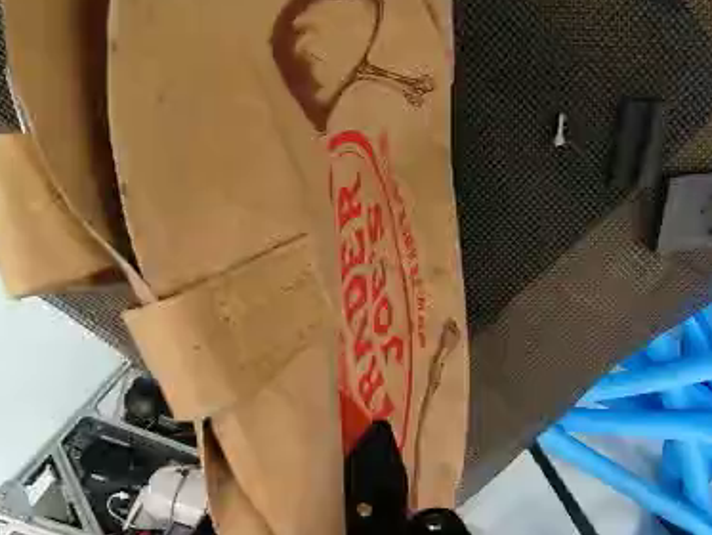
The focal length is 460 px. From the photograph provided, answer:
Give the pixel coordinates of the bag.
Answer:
[254,98]

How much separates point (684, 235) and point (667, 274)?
0.117 ft

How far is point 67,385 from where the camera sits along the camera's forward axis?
3.648ft

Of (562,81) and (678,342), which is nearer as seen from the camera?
(562,81)

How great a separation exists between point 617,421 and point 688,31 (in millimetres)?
910

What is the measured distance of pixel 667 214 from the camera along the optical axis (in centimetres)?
38.4

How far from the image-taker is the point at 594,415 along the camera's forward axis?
1034 millimetres

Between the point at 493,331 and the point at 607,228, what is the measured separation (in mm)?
124

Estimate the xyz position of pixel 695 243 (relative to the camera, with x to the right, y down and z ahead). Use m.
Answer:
(0.280, -0.018, 0.397)

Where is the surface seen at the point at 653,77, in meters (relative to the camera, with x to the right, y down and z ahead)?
(0.218, -0.137, 0.365)

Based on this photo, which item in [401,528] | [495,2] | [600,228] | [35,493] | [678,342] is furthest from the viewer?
[678,342]

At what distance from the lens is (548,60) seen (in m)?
0.36

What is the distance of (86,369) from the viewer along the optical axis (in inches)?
43.33

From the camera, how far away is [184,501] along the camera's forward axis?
0.72 m

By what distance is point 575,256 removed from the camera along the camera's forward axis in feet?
1.32

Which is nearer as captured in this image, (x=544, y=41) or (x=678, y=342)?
(x=544, y=41)

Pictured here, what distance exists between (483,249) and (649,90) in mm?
161

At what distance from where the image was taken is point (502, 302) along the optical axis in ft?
1.35
